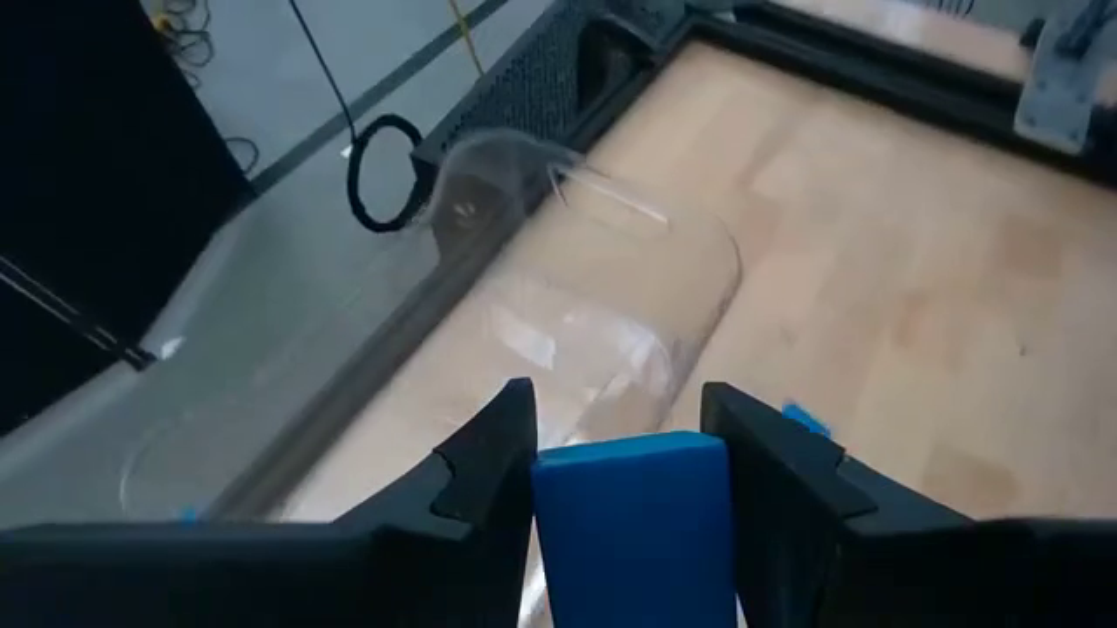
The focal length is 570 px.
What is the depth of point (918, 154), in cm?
45.9
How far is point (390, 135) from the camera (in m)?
1.617
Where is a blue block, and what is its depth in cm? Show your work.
Position in the image: (634, 503)
Endpoints: (539, 536), (731, 529)
Apparent span = sqrt((731 - 539)**2 + (536 - 529)**2) = 192 px
True span ~ 2.9 cm
Depth = focal length * true span / apparent span = 570 * 2.9 / 192 = 8.6 cm
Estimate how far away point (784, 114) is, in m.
0.482
